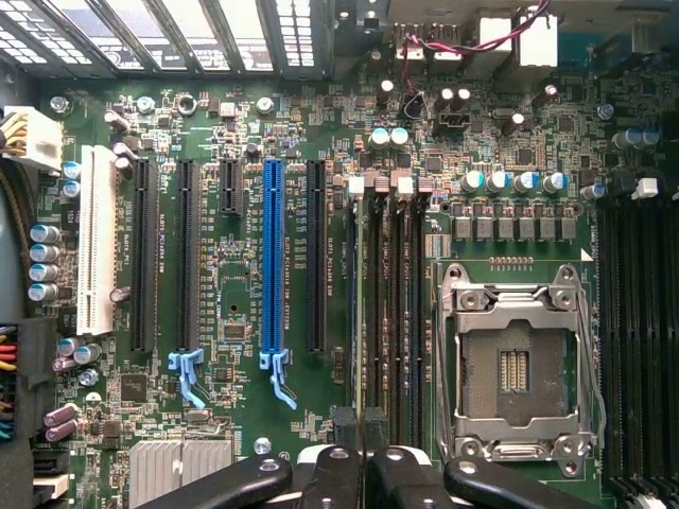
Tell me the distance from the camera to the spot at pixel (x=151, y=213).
196 millimetres.
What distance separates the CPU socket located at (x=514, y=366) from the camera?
201 millimetres.
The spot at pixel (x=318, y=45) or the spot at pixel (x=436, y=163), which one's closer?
The spot at pixel (x=318, y=45).
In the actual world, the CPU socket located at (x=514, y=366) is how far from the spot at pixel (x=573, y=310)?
40 millimetres.
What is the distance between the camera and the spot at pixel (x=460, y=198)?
206 millimetres.
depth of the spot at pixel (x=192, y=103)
205 millimetres.
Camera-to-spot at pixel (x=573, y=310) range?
201 millimetres.
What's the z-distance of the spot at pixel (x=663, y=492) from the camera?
194 millimetres.
